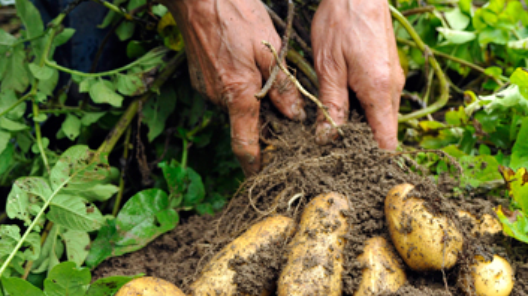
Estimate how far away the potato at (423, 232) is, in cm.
59.2
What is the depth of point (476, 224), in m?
0.62
